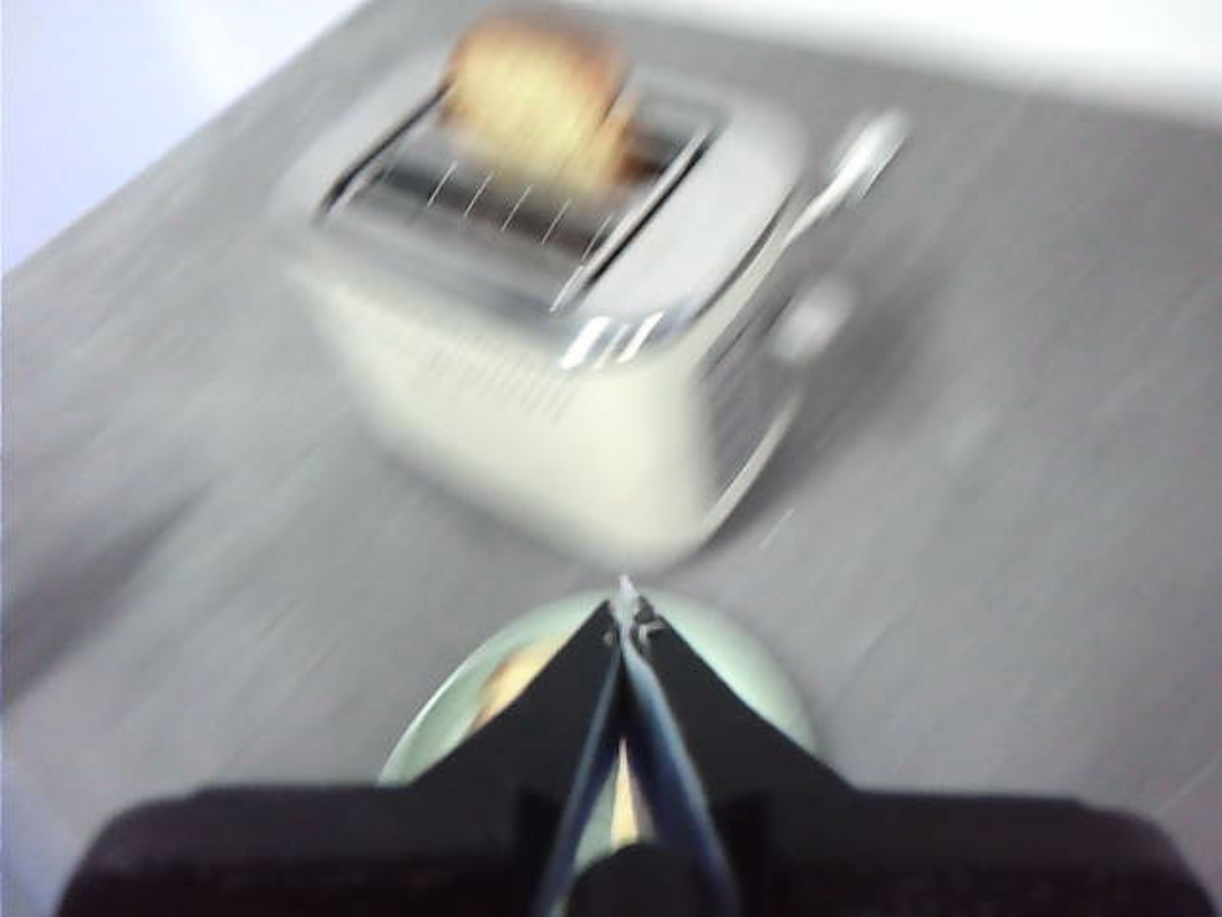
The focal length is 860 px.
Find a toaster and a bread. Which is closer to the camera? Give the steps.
Toaster: at (587, 363), depth ≈ 34.8 cm
Bread: at (537, 106), depth ≈ 39.8 cm
Compare the depths: 34.8 < 39.8
Closer to the camera: toaster
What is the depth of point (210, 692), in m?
0.48
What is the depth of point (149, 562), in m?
0.55
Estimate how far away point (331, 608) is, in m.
0.51
